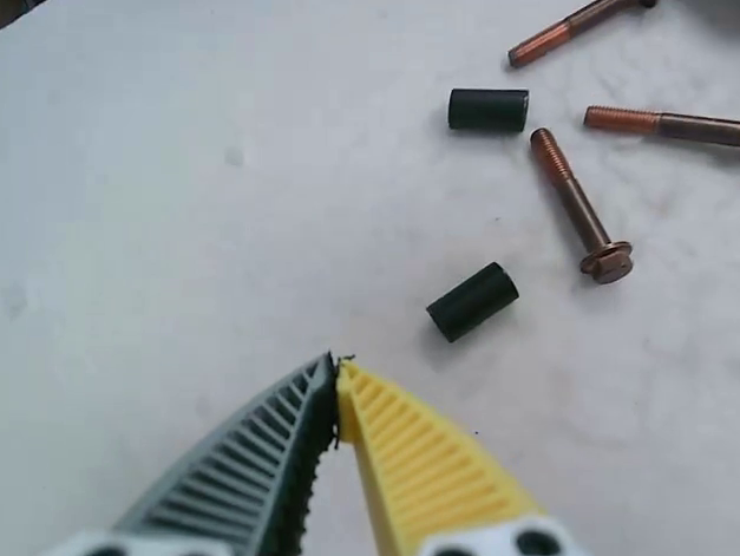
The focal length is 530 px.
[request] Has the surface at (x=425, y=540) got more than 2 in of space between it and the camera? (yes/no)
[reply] yes
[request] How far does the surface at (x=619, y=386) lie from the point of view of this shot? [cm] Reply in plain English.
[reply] The range from the camera to the surface at (x=619, y=386) is 19.9 cm.
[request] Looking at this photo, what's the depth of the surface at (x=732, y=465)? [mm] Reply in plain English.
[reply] From the lens, the surface at (x=732, y=465) is about 181 mm away.
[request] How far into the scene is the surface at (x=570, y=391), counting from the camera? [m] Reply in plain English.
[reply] The surface at (x=570, y=391) appears at a camera distance of 0.202 m.
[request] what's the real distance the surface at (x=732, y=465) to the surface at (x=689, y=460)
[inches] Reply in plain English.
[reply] Measured point to point, the surface at (x=732, y=465) and the surface at (x=689, y=460) are 0.5 in apart.
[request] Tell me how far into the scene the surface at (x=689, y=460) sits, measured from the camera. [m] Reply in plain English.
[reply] From the viewpoint of this photo, the surface at (x=689, y=460) is 0.185 m away.
